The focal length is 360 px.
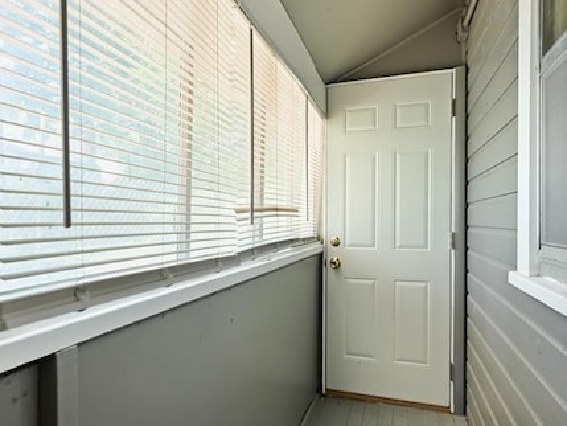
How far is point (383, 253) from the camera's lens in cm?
253

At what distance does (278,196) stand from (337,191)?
0.91 meters

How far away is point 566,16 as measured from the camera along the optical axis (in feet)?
3.38

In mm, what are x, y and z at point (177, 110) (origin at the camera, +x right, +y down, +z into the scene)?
(-283, -273, 959)

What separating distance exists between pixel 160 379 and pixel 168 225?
374 mm

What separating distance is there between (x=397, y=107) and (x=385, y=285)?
4.00 feet

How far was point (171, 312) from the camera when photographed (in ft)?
2.99

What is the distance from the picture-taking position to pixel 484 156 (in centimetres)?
189

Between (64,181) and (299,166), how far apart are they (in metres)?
1.65

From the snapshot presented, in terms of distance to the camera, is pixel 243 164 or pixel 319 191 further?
pixel 319 191

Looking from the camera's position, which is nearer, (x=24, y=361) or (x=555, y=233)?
(x=24, y=361)

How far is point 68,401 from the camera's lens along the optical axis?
59 centimetres

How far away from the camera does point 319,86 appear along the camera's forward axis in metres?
2.50

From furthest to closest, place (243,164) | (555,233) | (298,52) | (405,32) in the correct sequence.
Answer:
(405,32) > (298,52) > (243,164) > (555,233)

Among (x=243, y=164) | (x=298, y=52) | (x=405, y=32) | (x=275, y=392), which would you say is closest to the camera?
(x=243, y=164)

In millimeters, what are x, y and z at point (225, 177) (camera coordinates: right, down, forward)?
(-199, -118, 1220)

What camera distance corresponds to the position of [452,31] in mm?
2522

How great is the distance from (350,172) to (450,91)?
818 mm

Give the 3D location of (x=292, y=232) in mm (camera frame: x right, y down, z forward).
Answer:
(48, 109, 2074)

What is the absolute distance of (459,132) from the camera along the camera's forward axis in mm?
2380

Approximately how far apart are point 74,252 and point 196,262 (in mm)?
420

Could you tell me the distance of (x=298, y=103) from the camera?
2.12 metres

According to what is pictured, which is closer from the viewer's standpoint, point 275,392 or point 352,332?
point 275,392
